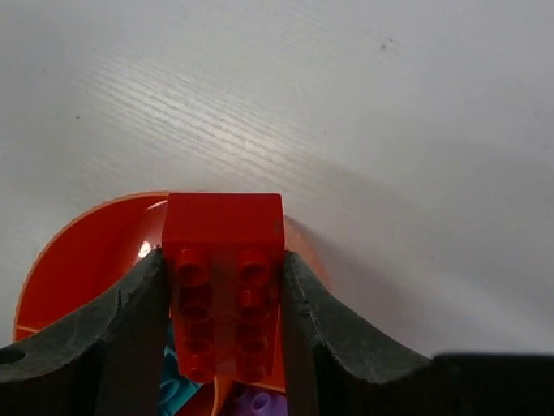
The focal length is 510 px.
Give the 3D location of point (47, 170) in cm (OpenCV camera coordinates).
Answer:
(-15.2, -2.5, 32.9)

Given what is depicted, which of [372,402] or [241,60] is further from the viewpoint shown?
[241,60]

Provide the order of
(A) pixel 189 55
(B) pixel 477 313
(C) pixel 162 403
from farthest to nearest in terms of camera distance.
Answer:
1. (A) pixel 189 55
2. (B) pixel 477 313
3. (C) pixel 162 403

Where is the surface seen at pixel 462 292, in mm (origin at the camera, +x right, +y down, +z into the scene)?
(103, 47, 294)

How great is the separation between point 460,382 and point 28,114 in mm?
354

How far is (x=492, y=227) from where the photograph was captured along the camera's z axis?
0.29 meters

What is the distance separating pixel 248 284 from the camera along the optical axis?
133mm

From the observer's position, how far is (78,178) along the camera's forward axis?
32.6cm

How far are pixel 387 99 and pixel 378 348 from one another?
24.0cm

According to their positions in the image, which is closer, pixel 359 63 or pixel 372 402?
pixel 372 402

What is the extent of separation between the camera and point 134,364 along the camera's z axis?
9.9 cm

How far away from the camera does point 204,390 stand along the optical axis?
0.22m

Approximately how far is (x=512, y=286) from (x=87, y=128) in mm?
272

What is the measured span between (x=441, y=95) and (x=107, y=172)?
0.21m

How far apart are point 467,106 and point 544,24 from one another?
6.0 cm

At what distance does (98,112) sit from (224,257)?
0.23 m

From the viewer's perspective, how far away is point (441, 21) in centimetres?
29.6

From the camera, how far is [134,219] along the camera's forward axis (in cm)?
24.3

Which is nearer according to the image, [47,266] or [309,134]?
[47,266]

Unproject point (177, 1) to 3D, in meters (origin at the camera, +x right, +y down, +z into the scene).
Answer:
(-0.062, -0.130, 0.317)

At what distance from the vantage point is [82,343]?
8.1 centimetres

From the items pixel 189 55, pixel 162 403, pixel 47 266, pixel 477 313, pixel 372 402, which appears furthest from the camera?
pixel 189 55

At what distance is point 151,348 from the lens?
0.377ft
